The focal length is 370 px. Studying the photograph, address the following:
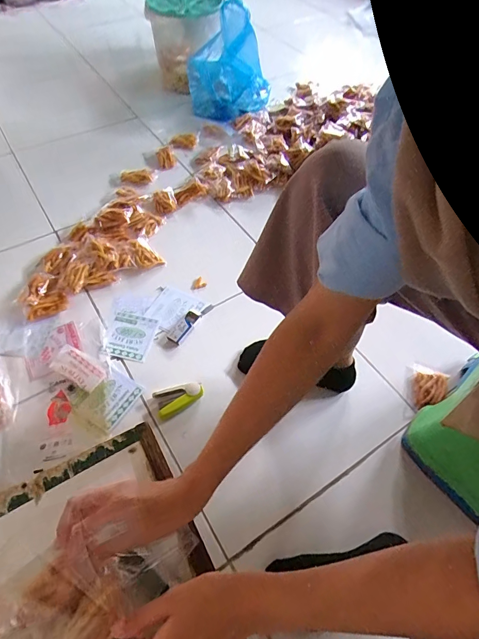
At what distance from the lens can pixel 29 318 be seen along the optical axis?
730 millimetres

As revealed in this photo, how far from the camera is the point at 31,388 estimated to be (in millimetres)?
662

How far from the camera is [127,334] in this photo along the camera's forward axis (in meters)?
0.730

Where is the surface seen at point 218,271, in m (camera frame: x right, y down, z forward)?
(-0.048, -0.110, 0.838)

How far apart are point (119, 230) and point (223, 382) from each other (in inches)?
17.83

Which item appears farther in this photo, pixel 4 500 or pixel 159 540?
pixel 4 500

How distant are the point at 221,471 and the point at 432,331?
528 millimetres

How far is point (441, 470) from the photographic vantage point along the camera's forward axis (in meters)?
0.546

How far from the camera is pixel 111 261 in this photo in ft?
2.588

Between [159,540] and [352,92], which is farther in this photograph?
[352,92]

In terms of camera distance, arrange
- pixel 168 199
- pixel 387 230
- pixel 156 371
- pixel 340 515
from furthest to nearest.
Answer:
pixel 168 199, pixel 156 371, pixel 340 515, pixel 387 230

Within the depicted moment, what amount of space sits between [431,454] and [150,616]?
0.444 m

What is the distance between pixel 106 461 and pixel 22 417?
29.5 centimetres

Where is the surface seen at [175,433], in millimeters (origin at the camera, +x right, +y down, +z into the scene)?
(-108, 189, 613)

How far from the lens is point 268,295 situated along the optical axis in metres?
0.572

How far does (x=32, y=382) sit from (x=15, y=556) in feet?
1.170

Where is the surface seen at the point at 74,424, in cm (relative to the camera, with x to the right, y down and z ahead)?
(-27.2, 17.2, 60.1)

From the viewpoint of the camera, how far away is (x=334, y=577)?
29.4 centimetres

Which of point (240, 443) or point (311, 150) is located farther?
point (311, 150)

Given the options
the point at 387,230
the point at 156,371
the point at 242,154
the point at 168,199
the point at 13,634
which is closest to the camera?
the point at 387,230

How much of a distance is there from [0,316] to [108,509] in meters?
0.538

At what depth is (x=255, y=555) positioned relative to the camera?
522 mm

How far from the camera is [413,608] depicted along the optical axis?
265 millimetres
